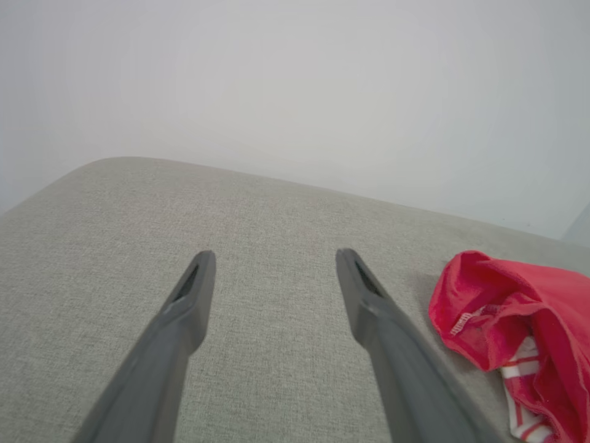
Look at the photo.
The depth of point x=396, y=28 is 49.8 cm.
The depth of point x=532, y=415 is 21.5 cm.
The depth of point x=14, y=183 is 65.4 cm.
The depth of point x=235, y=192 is 41.3 cm.
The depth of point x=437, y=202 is 69.5 cm.
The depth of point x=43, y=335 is 19.6 cm.
